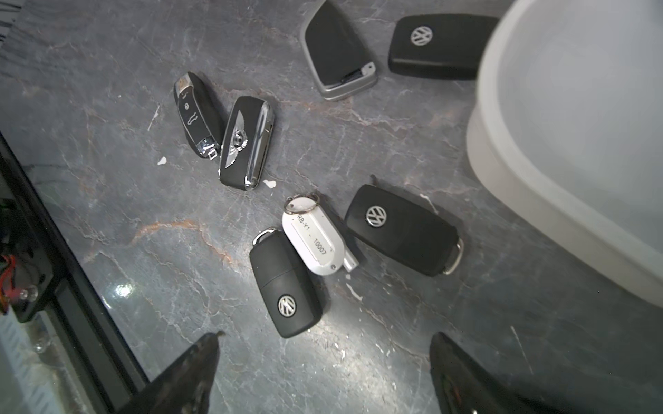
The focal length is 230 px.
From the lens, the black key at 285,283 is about 15 centimetres away.
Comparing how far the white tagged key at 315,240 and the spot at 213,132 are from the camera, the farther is the spot at 213,132.
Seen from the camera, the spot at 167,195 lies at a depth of 21 centimetres.
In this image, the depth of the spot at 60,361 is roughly 22 centimetres.
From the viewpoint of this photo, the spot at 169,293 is 20 centimetres away.
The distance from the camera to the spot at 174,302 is 20 centimetres.
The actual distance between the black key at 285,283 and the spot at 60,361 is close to 25 centimetres.
